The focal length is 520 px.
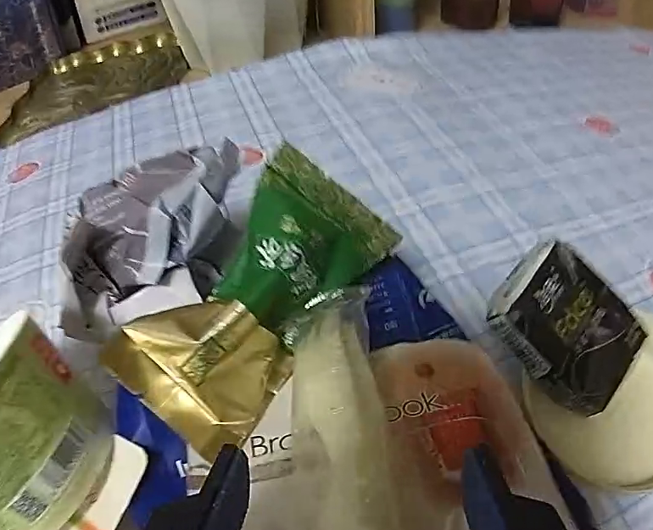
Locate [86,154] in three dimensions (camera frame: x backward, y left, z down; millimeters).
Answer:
(-362, 182, -87)

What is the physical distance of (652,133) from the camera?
349 millimetres

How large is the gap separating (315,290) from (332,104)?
23.7 centimetres

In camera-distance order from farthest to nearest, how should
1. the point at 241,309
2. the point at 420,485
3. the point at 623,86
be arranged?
the point at 623,86 → the point at 241,309 → the point at 420,485

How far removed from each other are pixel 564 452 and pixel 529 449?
0.06 m

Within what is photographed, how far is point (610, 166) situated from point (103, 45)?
605 mm

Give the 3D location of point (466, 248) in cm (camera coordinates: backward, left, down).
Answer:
(-26.8, -7.4, -0.9)

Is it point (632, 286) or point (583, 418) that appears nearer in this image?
point (583, 418)

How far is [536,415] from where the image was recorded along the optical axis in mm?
194

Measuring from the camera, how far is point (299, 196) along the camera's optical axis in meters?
0.18

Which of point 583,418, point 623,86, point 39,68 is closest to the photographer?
point 583,418

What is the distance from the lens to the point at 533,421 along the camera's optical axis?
0.631 ft

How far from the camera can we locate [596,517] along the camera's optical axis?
166 mm

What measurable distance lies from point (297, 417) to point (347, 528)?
0.136ft

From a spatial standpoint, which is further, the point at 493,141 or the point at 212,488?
the point at 493,141

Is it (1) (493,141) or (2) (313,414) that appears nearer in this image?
(2) (313,414)

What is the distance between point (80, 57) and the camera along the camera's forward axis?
0.56 m

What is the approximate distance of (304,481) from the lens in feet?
0.46

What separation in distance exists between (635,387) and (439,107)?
0.813 feet

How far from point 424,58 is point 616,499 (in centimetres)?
38.0

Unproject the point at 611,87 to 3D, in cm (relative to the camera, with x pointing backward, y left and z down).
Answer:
(-40.0, -25.1, -16.6)

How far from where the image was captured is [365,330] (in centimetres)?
17.2

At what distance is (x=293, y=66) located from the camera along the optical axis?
1.397 ft
